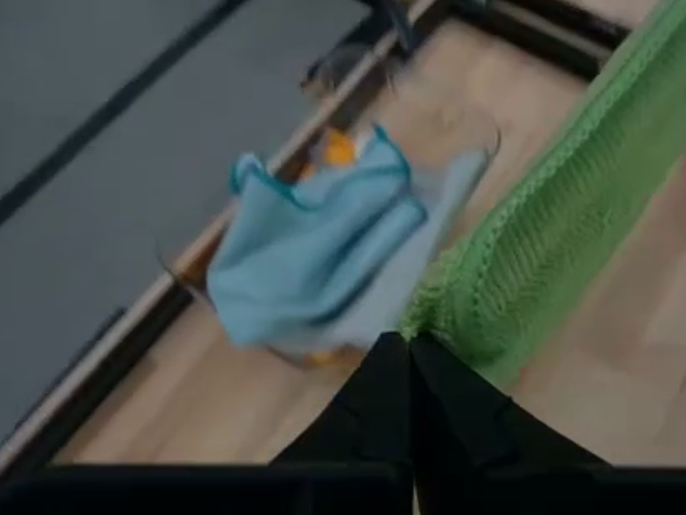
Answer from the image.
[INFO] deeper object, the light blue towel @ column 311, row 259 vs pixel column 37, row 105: pixel column 37, row 105
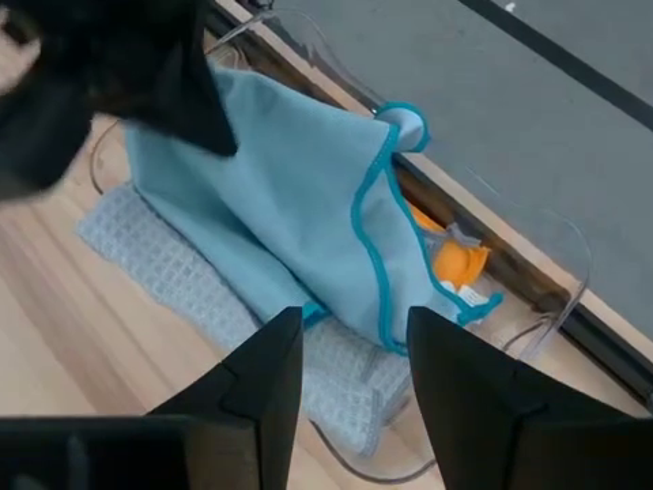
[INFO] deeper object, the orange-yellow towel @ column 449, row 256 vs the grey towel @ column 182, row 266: the orange-yellow towel
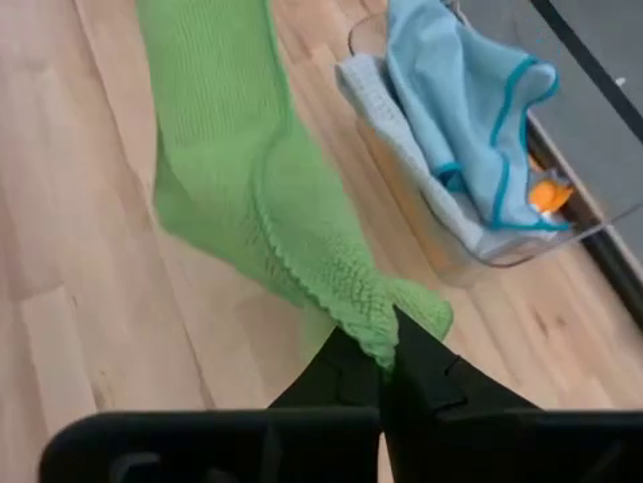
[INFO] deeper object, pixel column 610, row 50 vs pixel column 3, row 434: pixel column 610, row 50
